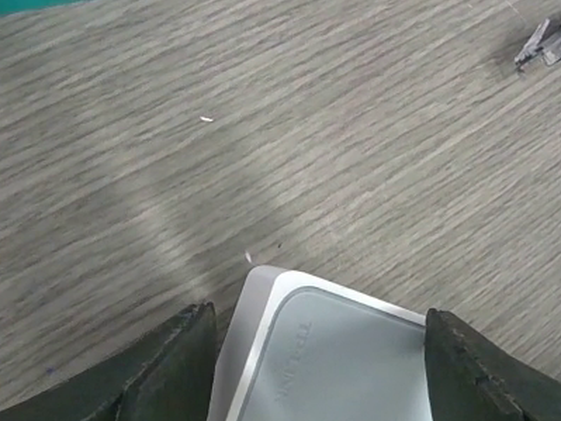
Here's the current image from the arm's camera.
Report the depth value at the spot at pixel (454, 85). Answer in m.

Roughly 0.177 metres.

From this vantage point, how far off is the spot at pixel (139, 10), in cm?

Roughly 14.9 centimetres.

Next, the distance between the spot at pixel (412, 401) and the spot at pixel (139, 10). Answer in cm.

Roughly 11.3 centimetres.

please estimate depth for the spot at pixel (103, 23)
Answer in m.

Roughly 0.147 metres.

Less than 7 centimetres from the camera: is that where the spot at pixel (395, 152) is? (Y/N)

N.

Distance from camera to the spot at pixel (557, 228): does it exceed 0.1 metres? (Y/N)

Y.

